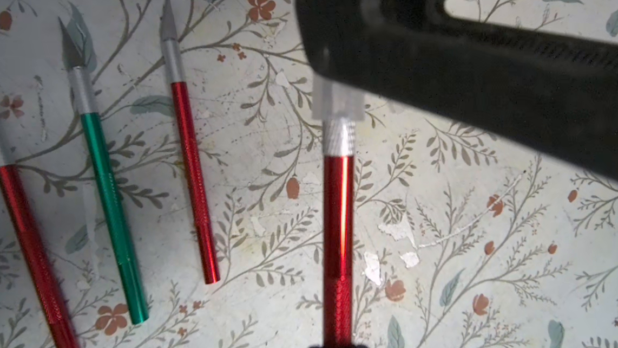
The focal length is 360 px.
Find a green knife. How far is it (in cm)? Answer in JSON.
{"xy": [73, 57], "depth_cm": 17.4}
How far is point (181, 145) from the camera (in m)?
0.179
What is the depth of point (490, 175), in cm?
22.8
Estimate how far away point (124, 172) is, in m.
0.176
